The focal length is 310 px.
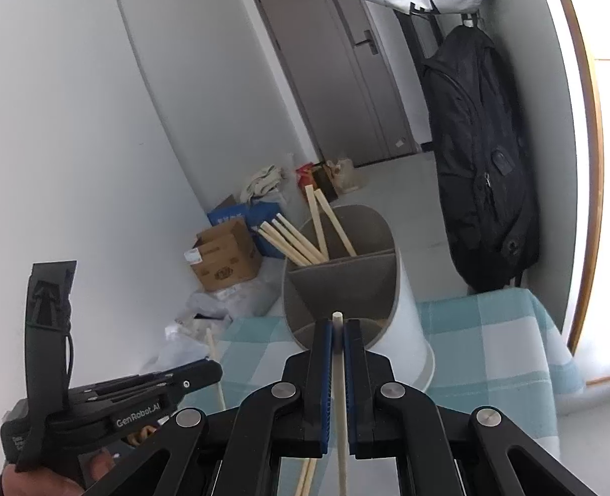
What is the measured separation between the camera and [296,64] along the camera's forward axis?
7.538 ft

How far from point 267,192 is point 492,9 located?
1.38 metres

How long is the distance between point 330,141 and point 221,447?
2.75m

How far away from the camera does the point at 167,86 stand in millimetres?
1339

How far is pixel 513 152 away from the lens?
35.9cm

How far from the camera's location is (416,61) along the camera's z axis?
30.68 inches

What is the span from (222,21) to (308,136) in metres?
1.26

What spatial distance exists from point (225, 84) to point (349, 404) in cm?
209.0

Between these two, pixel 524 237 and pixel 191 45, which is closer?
pixel 524 237

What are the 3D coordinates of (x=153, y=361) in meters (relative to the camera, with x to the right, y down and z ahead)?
(-0.619, 0.450, 1.081)

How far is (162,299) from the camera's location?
1194 millimetres

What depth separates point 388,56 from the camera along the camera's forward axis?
79.06 inches

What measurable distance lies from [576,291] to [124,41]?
70.43 inches

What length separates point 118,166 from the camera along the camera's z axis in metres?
1.08

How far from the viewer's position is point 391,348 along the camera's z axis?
222 millimetres

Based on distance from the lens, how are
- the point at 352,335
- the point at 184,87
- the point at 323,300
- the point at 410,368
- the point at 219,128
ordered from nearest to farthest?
the point at 352,335 < the point at 410,368 < the point at 323,300 < the point at 184,87 < the point at 219,128

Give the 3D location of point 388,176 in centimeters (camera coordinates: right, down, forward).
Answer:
(58.5, -50.8, 210.8)

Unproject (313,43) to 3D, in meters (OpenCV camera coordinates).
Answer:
(0.024, -1.673, 2.147)

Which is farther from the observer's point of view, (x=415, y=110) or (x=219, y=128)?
(x=415, y=110)

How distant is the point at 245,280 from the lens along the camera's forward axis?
1.30m

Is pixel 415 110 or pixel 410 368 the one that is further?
pixel 415 110

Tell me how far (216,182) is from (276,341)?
1385 millimetres

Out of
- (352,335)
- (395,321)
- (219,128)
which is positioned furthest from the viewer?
(219,128)
